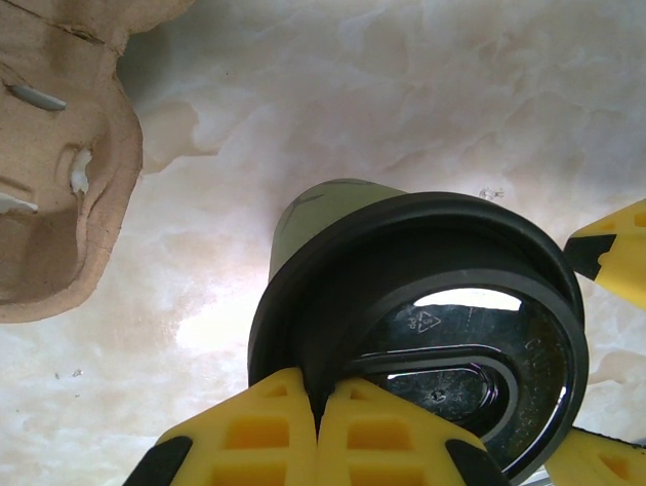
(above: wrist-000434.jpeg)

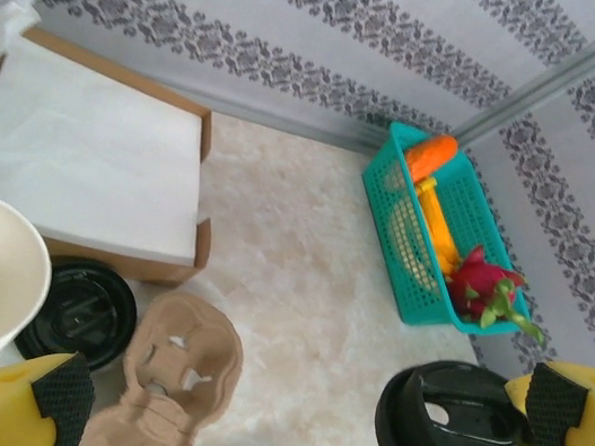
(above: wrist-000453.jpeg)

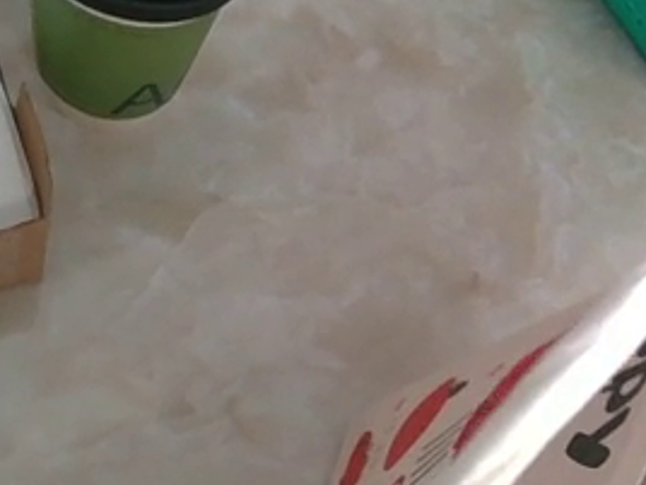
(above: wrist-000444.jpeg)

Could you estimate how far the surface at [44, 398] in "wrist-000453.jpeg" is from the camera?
Approx. 8.1 centimeters

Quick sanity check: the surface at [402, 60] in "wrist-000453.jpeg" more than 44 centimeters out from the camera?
Yes

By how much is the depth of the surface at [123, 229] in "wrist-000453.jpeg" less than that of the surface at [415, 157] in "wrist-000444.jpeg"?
6.8 centimeters

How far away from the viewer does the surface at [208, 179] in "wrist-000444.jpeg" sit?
Approx. 43.8 centimeters

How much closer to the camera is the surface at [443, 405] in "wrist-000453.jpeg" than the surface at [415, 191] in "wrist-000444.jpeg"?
26.0 centimeters

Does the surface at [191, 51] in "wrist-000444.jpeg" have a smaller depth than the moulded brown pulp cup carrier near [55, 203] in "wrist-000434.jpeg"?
No

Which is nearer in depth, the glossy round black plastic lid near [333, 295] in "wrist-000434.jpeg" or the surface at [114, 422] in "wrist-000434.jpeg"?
The glossy round black plastic lid near [333, 295] in "wrist-000434.jpeg"

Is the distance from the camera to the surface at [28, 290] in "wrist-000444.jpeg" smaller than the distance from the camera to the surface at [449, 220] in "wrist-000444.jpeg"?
Yes

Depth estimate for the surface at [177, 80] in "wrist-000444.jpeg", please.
Approx. 41.1 centimeters

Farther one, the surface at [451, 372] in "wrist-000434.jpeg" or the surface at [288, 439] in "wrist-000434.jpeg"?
The surface at [451, 372] in "wrist-000434.jpeg"

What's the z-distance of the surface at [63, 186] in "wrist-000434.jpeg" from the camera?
Approx. 17.1 centimeters

